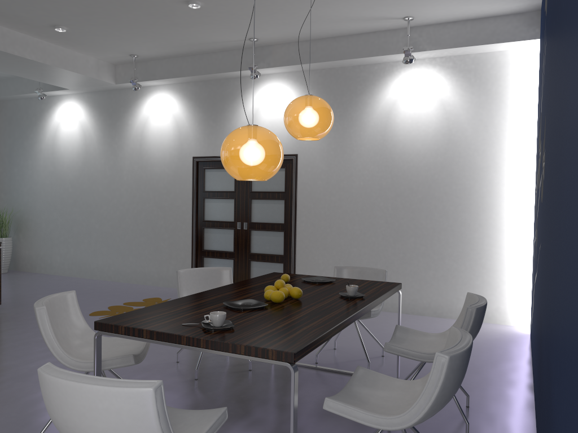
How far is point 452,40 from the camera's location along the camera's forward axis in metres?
5.76

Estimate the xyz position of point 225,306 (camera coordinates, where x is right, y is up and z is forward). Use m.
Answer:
(-0.38, -0.53, 2.96)

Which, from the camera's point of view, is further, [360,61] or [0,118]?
[0,118]

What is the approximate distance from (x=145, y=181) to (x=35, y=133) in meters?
2.70

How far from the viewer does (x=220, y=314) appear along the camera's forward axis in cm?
244

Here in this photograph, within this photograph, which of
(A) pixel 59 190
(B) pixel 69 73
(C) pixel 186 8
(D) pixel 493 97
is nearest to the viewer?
(C) pixel 186 8

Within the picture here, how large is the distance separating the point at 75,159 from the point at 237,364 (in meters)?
5.95

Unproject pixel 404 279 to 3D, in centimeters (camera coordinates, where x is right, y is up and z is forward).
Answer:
(147, -80, 635)

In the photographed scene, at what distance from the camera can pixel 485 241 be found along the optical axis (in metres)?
5.93

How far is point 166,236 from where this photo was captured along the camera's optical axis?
7923 millimetres

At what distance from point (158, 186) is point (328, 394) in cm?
523

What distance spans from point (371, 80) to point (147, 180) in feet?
12.7

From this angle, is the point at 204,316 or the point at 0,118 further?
the point at 0,118

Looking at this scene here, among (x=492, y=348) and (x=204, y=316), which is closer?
(x=204, y=316)

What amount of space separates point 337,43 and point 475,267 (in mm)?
3257

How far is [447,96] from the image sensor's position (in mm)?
6078

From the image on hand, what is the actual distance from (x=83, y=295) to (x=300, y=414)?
490 cm

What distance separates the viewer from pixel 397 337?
3.47 m

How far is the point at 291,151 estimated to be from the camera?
6973 mm

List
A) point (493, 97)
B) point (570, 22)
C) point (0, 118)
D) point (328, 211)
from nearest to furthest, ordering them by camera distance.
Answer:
1. point (570, 22)
2. point (493, 97)
3. point (328, 211)
4. point (0, 118)

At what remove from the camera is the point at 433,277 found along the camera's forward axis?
20.3 ft

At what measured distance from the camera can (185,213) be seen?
25.4 ft

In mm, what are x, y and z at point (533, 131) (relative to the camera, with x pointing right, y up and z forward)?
(2778, 967, 5695)
